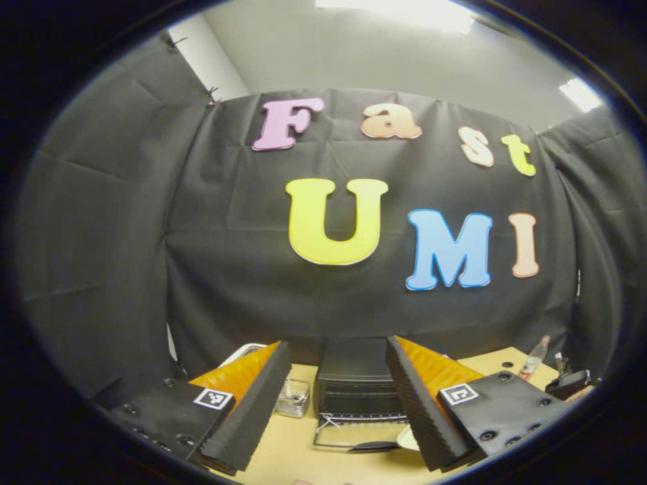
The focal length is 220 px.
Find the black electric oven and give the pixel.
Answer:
[357, 387]

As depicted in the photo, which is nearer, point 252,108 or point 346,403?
point 346,403

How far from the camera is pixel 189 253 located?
68.8 cm

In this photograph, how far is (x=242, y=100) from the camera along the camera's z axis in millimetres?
774

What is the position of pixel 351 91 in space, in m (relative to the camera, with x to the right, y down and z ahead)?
(0.120, -0.804, 0.771)

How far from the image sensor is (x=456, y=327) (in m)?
0.634

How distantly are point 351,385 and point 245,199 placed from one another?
0.723 metres

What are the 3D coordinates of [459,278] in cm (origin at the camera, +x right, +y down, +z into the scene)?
(48.0, 14.4, 64.5)

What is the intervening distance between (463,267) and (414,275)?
0.201 meters

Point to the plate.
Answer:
[407, 437]

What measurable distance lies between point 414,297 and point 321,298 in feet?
1.052

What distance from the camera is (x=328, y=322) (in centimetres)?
69.2

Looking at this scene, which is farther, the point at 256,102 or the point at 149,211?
the point at 256,102

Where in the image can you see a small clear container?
(293,397)

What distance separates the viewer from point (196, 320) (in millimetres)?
688

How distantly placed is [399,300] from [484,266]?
36.3 cm

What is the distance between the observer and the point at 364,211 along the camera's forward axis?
689mm

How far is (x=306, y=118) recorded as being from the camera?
30.06 inches

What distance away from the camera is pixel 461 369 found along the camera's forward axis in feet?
0.249
